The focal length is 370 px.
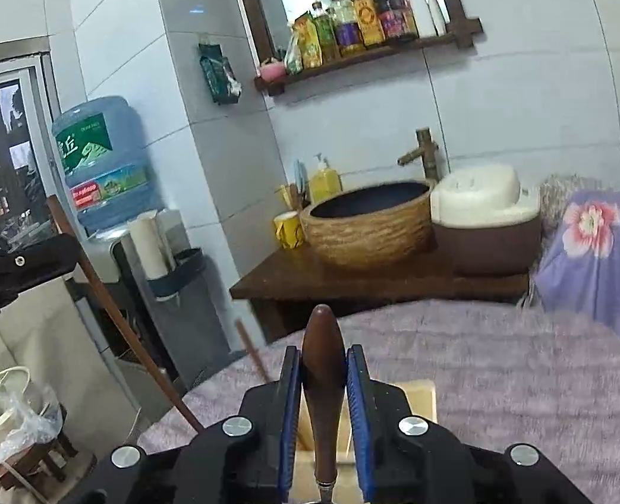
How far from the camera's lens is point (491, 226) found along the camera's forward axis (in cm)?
62.0

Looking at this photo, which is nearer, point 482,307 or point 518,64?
point 482,307

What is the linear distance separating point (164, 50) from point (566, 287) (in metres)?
1.16

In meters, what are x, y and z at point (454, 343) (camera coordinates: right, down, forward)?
(0.227, 0.144, 0.531)

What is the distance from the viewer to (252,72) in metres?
1.20

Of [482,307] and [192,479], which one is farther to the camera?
[482,307]

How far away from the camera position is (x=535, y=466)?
0.06 m

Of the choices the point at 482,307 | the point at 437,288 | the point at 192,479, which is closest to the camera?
the point at 192,479

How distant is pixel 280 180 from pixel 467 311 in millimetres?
896

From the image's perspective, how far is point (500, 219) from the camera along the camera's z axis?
2.006ft

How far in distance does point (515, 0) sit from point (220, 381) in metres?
1.25

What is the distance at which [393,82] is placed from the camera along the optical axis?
104.3cm

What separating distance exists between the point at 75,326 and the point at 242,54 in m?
1.10

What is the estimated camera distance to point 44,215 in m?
1.04

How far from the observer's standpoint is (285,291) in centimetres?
95.4

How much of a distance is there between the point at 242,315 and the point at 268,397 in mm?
1099

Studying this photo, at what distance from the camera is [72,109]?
0.83 m

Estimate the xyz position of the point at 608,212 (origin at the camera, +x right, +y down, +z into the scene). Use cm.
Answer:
(57.6, -8.3, 53.2)

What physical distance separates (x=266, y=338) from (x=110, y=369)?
0.60m

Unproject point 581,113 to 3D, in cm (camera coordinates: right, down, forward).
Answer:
(80.0, -42.4, 81.0)

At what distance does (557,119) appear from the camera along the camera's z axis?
0.86 m

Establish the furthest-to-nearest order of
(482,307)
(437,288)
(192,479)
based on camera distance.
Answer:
(437,288) > (482,307) > (192,479)

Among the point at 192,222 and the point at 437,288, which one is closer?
the point at 437,288
